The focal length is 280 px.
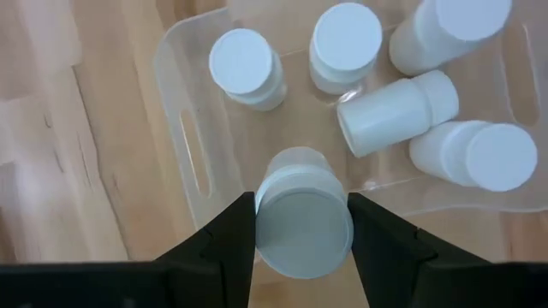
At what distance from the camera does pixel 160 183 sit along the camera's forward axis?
0.790 ft

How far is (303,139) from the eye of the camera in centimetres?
22.6

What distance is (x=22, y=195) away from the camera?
25.4cm

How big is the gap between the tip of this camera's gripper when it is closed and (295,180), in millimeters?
15

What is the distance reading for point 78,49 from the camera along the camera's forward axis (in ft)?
0.77

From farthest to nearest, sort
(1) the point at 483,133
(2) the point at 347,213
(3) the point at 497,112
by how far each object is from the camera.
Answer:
(3) the point at 497,112 → (1) the point at 483,133 → (2) the point at 347,213

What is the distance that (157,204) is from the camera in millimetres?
243

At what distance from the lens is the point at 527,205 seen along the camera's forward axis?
214 mm

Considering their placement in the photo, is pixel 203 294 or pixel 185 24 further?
pixel 185 24

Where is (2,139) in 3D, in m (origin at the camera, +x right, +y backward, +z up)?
(-0.250, -0.250, 0.016)

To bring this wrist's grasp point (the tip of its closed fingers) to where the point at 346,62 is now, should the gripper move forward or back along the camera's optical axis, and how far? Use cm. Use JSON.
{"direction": "forward", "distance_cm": 3.5}

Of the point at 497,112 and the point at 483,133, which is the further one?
the point at 497,112

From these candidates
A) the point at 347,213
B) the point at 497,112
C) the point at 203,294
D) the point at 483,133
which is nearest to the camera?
the point at 203,294

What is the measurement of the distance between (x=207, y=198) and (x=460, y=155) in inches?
7.30

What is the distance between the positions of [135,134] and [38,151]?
95mm

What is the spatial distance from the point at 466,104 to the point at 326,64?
0.445 ft

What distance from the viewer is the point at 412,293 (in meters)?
0.06

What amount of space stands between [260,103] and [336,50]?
0.06m

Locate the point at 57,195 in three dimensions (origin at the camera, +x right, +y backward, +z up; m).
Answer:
(-0.200, -0.251, -0.035)

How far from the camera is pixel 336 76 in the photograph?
0.16 m

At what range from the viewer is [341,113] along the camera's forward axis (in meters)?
0.19

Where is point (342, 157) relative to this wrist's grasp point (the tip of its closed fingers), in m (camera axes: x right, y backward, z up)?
(0.043, -0.114, 0.018)

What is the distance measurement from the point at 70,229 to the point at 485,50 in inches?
14.96

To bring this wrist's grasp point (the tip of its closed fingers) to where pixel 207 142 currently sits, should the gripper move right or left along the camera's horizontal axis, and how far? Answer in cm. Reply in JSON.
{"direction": "left", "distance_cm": 6.8}

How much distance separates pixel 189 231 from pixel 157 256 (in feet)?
0.13

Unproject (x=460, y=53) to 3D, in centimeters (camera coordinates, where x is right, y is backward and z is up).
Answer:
(10.2, -15.3, 5.8)

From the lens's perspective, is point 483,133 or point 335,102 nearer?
point 483,133
